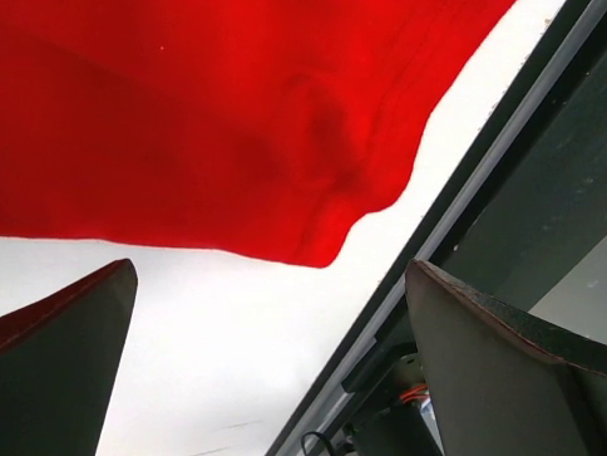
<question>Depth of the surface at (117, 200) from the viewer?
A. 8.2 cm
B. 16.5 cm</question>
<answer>B. 16.5 cm</answer>
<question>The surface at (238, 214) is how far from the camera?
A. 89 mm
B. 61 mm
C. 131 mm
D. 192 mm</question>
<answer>D. 192 mm</answer>
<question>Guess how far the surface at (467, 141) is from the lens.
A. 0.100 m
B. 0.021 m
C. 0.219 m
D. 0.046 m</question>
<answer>C. 0.219 m</answer>
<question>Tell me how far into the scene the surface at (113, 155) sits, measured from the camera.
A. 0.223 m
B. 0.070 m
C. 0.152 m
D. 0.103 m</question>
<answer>C. 0.152 m</answer>
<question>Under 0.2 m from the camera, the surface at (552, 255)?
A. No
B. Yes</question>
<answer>A. No</answer>
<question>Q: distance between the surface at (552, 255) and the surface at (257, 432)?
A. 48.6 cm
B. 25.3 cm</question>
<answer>B. 25.3 cm</answer>
